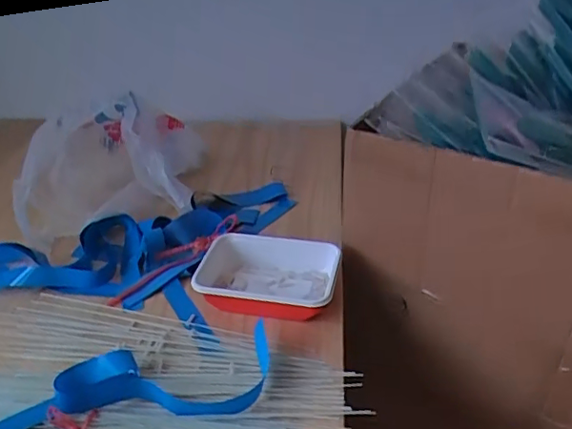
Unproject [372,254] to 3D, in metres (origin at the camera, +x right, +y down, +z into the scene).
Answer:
(0.112, 0.051, 0.704)

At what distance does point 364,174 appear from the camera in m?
0.653

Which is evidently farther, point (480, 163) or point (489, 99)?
point (480, 163)

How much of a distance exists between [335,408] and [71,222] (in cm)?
50.4

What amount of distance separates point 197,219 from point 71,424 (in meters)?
0.344

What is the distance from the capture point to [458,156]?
1.901 feet

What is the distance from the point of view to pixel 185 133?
93.7 cm

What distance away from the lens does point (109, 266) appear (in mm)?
752

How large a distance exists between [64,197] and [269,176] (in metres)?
0.339

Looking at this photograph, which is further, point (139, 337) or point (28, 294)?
point (28, 294)

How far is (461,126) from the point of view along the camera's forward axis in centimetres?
60.6

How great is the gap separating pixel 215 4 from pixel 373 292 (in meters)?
0.429

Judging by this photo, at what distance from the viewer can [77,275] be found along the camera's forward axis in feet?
2.330

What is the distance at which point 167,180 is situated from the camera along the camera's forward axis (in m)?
0.807

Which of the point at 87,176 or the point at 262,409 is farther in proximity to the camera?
the point at 87,176

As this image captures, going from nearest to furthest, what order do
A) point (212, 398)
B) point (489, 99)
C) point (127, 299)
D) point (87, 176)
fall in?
point (489, 99)
point (212, 398)
point (127, 299)
point (87, 176)

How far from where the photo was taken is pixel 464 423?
714 millimetres

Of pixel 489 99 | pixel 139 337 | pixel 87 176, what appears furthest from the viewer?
pixel 87 176

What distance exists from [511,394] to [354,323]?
0.212 meters

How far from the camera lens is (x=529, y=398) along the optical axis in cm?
65.0

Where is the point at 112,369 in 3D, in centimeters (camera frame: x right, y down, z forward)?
(-17.8, 15.9, 56.3)

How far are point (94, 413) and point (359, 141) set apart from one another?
0.401 m

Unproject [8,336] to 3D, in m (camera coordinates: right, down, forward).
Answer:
(-0.322, 0.141, 0.640)
